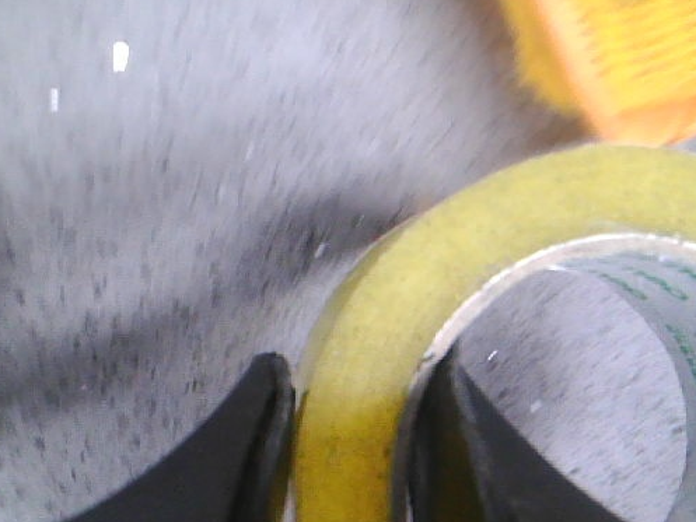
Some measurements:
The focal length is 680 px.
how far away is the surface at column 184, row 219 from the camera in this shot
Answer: The depth is 22.1 cm.
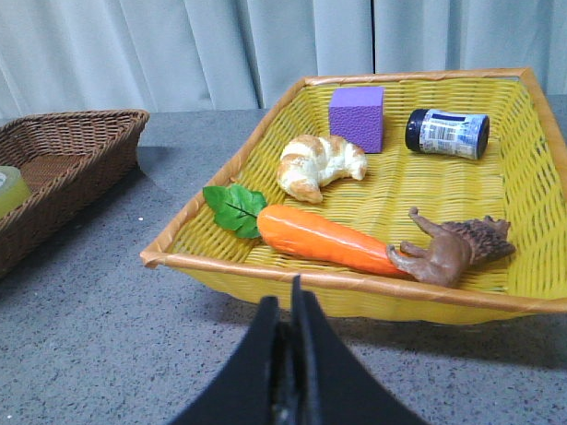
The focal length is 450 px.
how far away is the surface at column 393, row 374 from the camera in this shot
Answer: The depth is 29.8 cm.
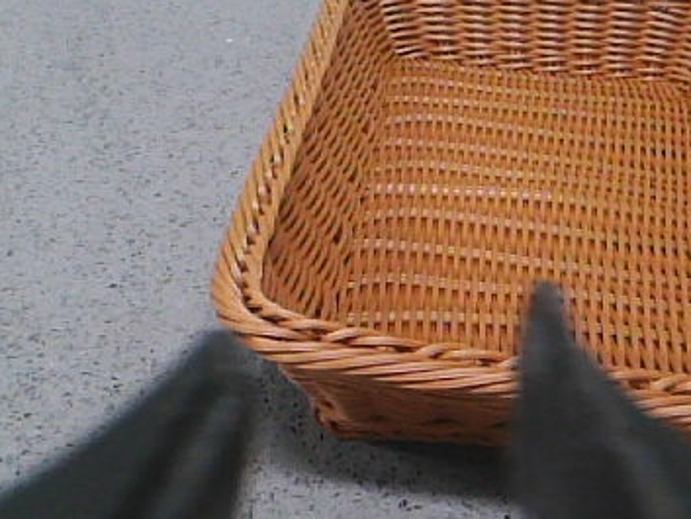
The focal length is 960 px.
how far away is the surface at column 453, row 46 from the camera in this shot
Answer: The depth is 54.0 cm.
